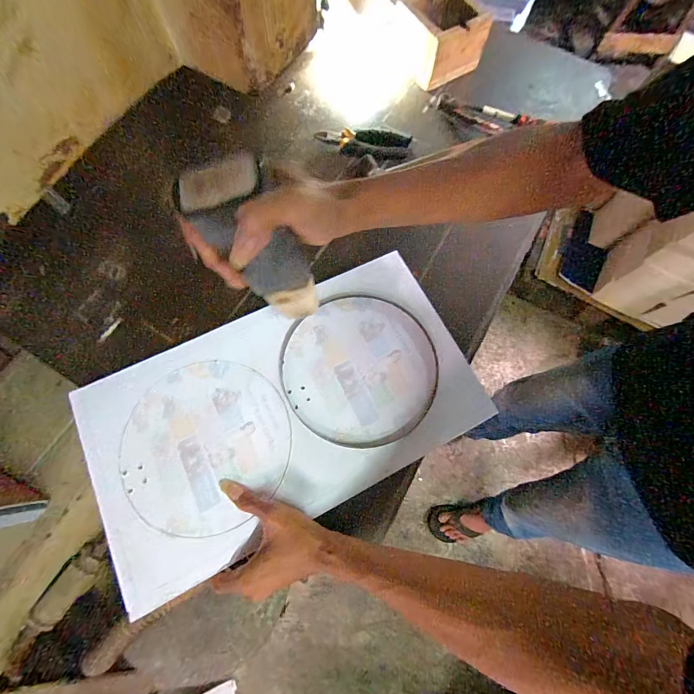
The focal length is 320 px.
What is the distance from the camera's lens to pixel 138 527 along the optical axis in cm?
34.9

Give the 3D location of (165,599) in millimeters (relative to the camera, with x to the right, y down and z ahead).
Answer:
(-189, 263, 332)

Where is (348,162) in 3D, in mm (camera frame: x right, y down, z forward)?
(3, -299, 517)

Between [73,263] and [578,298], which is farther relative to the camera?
[578,298]

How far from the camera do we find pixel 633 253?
102.4cm

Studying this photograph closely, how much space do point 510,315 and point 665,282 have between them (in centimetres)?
45.6

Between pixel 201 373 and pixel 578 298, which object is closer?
pixel 201 373

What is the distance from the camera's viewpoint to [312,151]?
498 millimetres

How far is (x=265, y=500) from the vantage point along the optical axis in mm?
355

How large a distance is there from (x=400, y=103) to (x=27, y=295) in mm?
647

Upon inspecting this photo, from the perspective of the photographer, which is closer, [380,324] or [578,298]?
[380,324]

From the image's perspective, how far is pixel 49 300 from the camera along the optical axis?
406mm

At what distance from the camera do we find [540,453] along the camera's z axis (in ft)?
3.732

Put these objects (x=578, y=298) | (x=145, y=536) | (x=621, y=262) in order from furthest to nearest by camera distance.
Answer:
(x=578, y=298) > (x=621, y=262) > (x=145, y=536)

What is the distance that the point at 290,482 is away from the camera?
364mm

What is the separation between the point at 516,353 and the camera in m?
1.272

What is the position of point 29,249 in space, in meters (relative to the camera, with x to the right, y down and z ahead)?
(-0.377, -0.116, 0.379)

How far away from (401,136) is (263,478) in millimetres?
574

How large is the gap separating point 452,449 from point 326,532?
981mm

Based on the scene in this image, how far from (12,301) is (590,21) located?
2709 mm

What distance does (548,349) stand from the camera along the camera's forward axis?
1.236 meters

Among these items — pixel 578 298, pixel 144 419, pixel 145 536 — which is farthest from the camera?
pixel 578 298

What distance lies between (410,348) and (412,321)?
4.0 cm
